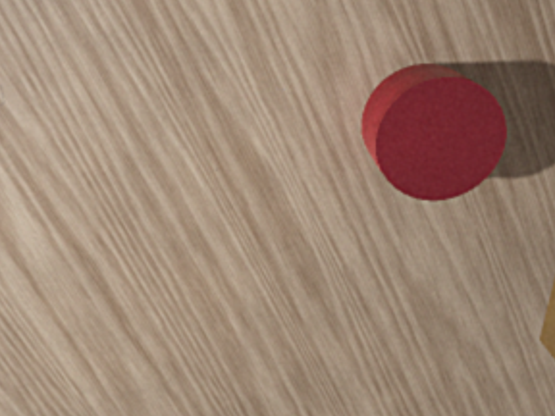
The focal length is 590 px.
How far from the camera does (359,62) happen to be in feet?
0.738

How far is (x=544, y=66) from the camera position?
9.10 inches

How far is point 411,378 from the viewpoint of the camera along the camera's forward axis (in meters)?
0.290

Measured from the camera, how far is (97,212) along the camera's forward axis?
0.243 metres

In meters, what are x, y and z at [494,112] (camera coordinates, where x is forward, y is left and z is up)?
(0.211, -0.076, 0.034)

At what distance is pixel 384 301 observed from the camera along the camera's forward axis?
0.890 feet

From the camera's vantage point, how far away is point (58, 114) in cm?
22.5

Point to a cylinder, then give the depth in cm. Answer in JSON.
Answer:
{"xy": [432, 131], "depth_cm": 21.2}

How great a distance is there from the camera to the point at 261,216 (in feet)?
0.818

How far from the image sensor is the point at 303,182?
0.801 feet

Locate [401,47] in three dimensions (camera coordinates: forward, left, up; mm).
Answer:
(224, -47, 62)
